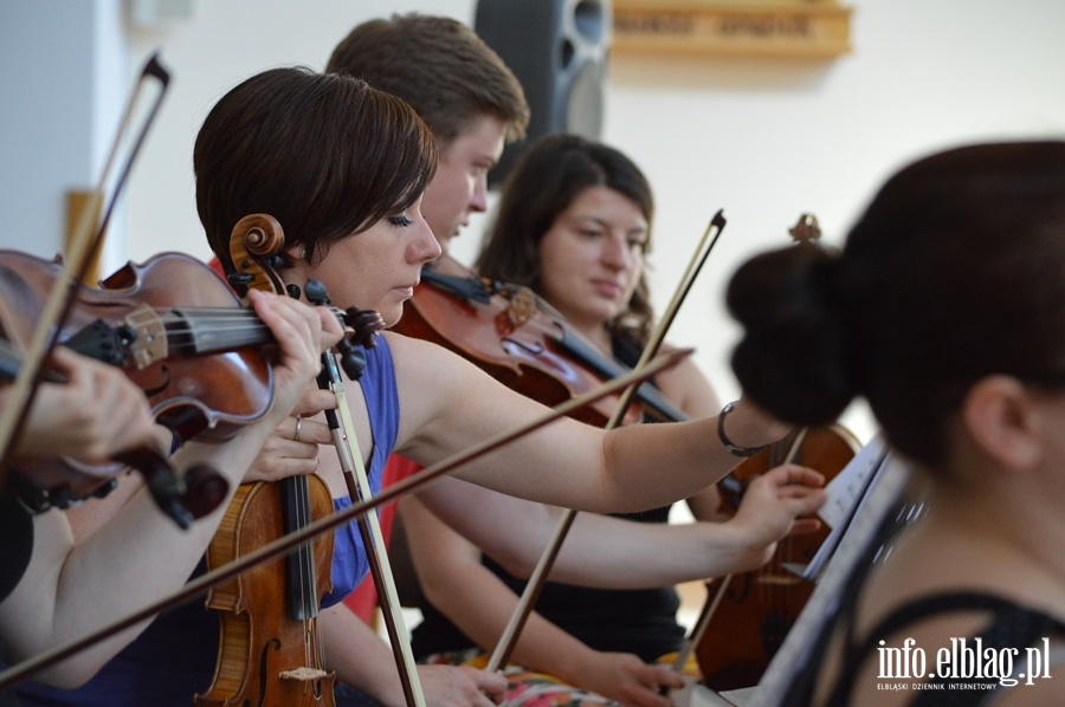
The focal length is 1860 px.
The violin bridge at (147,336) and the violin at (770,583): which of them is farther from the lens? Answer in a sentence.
In terms of distance to the camera, between the violin bridge at (147,336) and the violin at (770,583) the larger belongs to the violin.
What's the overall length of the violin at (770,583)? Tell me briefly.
The length of the violin at (770,583) is about 54.0 cm.
